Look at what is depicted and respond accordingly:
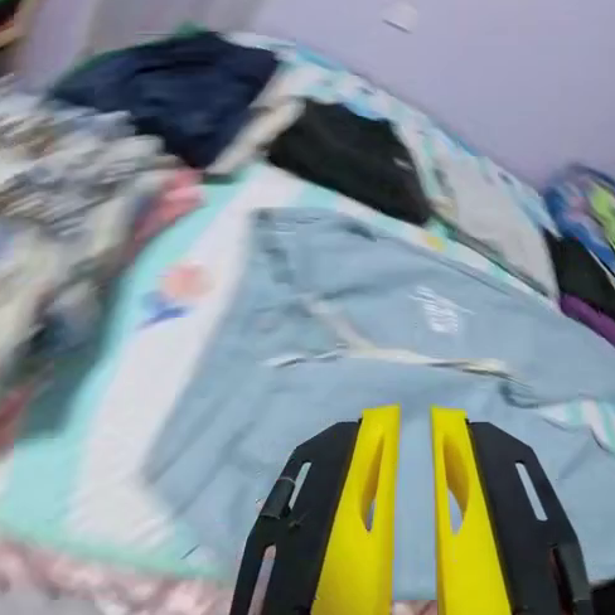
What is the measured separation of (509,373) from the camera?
1.574ft

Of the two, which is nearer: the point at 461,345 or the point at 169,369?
the point at 169,369

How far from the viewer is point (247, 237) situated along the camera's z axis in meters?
0.452

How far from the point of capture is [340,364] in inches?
14.59

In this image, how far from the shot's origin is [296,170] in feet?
1.997

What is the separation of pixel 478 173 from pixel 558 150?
900 mm

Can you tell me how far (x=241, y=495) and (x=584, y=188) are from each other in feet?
5.761

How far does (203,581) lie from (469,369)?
403 mm

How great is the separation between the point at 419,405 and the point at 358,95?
3.863ft

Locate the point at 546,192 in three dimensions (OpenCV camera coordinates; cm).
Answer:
(105.6, -62.0, 141.2)

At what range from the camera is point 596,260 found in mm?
872

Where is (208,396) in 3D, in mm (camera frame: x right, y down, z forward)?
(-85, 69, 294)

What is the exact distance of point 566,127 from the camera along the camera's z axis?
1270mm

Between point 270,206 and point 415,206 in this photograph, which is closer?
point 270,206

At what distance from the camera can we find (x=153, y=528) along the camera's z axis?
224 millimetres

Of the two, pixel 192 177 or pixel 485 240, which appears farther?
pixel 485 240

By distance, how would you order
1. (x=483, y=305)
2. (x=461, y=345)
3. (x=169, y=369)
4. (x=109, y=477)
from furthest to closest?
1. (x=483, y=305)
2. (x=461, y=345)
3. (x=169, y=369)
4. (x=109, y=477)

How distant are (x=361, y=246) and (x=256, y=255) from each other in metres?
0.164

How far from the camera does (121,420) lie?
10.20 inches

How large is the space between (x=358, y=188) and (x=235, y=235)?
0.285m

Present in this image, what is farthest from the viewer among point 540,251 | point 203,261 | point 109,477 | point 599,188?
point 599,188

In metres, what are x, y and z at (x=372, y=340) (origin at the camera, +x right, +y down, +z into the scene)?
(0.075, 0.038, 0.414)

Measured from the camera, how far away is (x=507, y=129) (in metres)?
1.370
